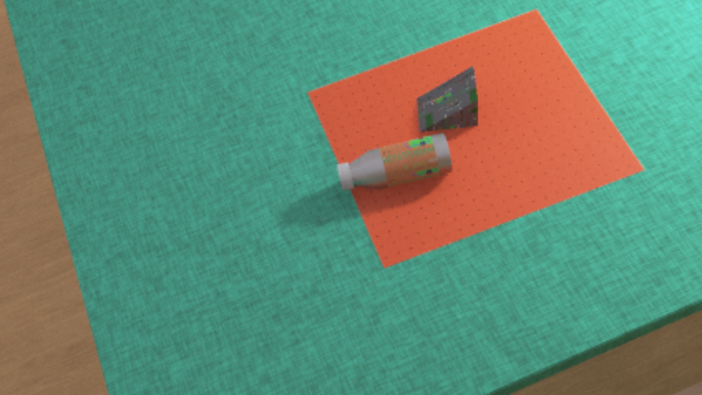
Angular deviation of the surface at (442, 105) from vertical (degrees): 55°
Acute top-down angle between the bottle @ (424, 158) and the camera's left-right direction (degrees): 11°
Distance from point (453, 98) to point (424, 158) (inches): 3.8 in
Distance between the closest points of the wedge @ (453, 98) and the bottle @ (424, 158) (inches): 1.1 in
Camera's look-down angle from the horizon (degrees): 56°
